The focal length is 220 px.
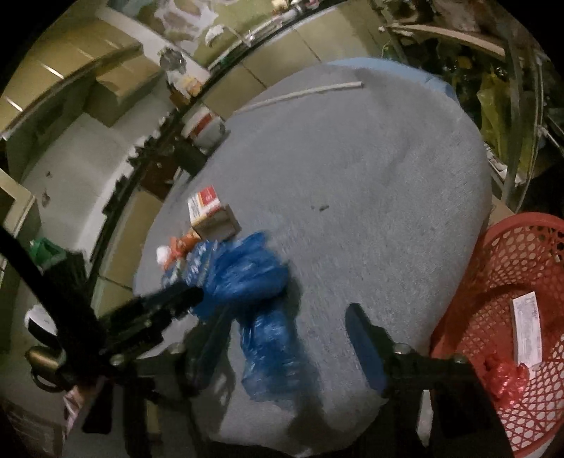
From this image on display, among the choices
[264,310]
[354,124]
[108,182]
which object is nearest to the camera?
[264,310]

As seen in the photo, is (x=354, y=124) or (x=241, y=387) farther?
(x=354, y=124)

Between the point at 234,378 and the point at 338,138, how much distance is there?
0.30 meters

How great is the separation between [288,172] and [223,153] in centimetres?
30.9

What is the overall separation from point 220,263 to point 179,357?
10.9 cm

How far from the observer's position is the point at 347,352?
136 mm

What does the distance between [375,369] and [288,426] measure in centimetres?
12.0

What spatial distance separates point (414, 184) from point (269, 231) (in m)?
0.16

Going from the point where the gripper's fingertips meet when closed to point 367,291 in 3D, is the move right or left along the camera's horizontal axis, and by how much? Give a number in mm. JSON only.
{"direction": "right", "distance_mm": 58}

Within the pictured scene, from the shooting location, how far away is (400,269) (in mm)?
137

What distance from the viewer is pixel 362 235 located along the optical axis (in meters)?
0.17

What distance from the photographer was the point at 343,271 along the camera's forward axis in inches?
6.55

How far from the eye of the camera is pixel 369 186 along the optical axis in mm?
182

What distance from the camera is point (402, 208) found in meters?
0.15

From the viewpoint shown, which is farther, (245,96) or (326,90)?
(245,96)

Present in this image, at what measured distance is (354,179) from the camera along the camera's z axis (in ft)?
0.65

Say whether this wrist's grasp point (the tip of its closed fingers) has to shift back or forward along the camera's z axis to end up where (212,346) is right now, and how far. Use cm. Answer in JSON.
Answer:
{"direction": "back", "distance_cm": 4.9}

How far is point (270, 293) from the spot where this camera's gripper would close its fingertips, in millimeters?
34

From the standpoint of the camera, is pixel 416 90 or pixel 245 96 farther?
pixel 245 96

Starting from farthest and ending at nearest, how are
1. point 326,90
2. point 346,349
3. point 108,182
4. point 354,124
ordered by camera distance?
1. point 108,182
2. point 326,90
3. point 354,124
4. point 346,349

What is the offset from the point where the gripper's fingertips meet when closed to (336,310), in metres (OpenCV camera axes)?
(0.037, 0.011, 0.027)

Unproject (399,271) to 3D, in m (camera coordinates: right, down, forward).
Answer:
(0.080, 0.017, 0.137)

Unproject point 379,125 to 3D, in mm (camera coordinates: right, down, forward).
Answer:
(109, -142, 205)

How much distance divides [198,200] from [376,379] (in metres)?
0.31

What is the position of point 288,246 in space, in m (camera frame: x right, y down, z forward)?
(0.002, -0.001, 0.216)

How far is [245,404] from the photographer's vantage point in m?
0.16

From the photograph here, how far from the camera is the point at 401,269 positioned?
0.14m
